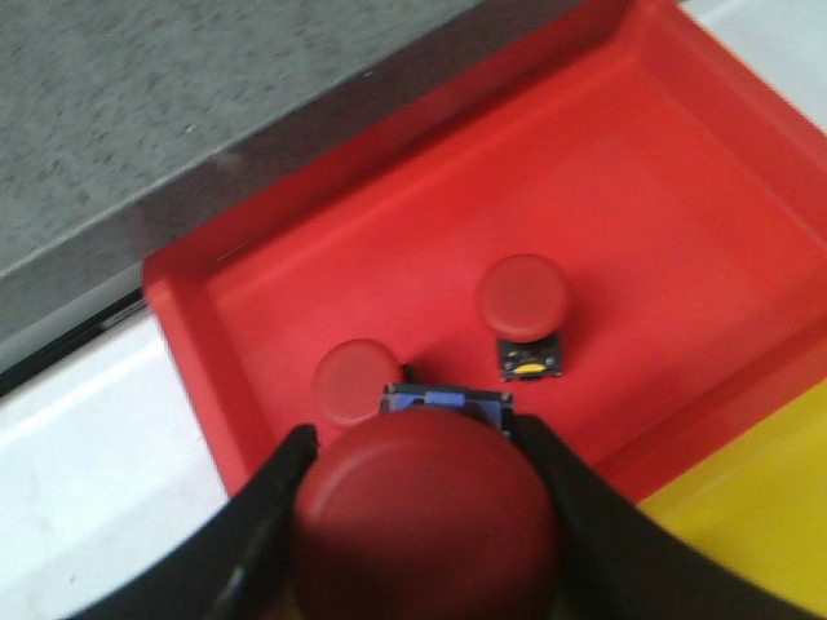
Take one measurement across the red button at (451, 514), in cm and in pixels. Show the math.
True size ≈ 3.4 cm
Edges: (295, 514), (553, 514)
Size in the image = 553 - 295 = 258 px
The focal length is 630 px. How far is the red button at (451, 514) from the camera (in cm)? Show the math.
Depth = focal length * true size / size in the image = 630 * 3.4 / 258 = 8.3 cm
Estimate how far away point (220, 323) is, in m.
0.365
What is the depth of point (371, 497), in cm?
8.2
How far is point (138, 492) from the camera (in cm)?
34.1
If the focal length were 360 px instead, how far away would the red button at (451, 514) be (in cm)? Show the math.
Depth = focal length * true size / size in the image = 360 * 3.4 / 258 = 4.7 cm
